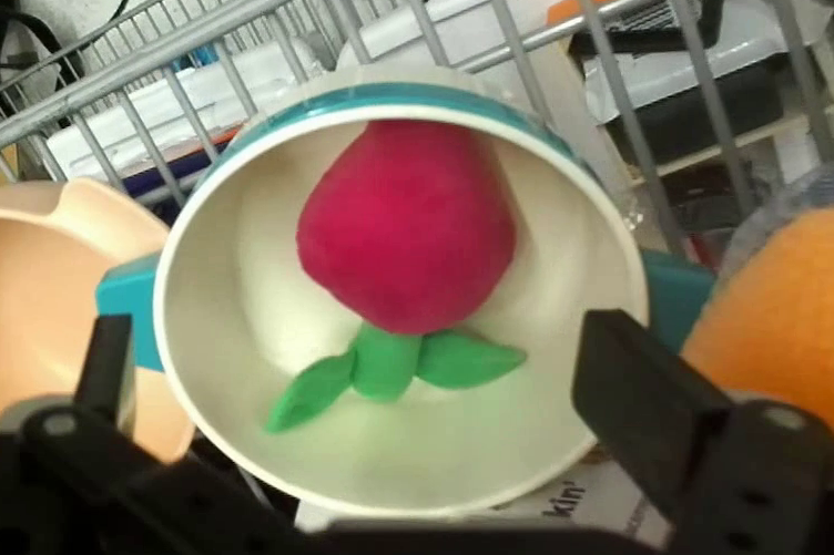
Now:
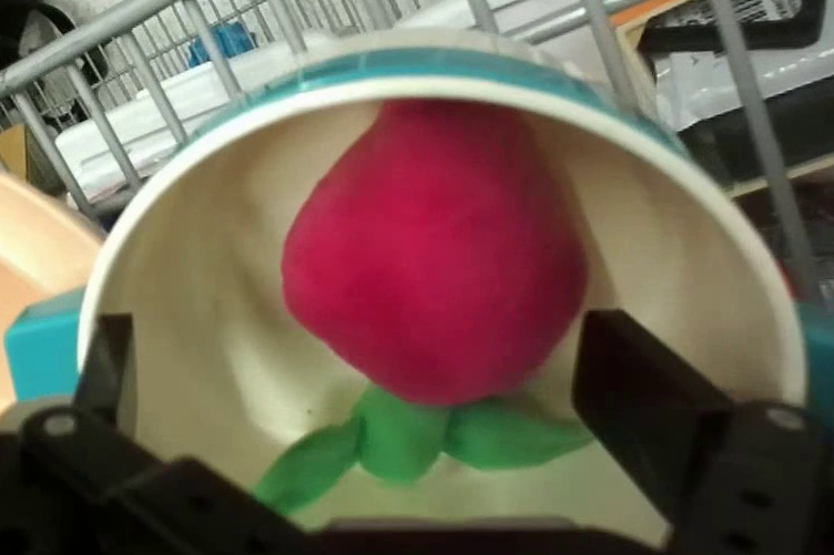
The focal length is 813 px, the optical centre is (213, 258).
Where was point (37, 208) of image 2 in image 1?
[114, 201]
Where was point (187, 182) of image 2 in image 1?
[229, 183]
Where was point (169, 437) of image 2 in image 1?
[214, 370]
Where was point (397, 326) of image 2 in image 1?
[382, 278]
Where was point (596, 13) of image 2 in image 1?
[515, 51]
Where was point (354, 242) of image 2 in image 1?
[351, 218]
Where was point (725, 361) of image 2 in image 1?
[606, 291]
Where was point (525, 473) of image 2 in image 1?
[477, 391]
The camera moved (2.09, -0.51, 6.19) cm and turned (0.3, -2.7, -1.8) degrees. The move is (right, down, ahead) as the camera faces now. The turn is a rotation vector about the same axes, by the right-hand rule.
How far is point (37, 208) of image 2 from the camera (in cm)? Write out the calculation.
Same point in image 1: (114, 201)
Lens distortion: small
Without the rotation = (114, 201) rotated by (-0.3, 2.7, 1.8) degrees = (154, 203)
Parallax in x = 154 - 37 = 117 px
Pixels from centre = 154 - 213 = -59 px
Depth = (focal length * move right - pixels from centre * move ahead) / parallax = (813 * 2.09 - (-59) * 6.19) / 117 = (1699.17 - (-365.21)) / 117 = 2064.38 / 117 = 17.6 cm
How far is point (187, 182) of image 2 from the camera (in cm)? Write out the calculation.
Same point in image 1: (229, 183)
Lens distortion: small
Without the rotation = (229, 183) rotated by (-0.3, 2.7, 1.8) degrees = (270, 188)
Parallax in x = 270 - 187 = 83 px
Pixels from centre = 270 - 213 = 57 px
Depth = (focal length * move right - pixels from centre * move ahead) / parallax = (813 * 2.09 - 57 * 6.19) / 83 = (1699.17 - 352.83) / 83 = 1346.34 / 83 = 16.2 cm
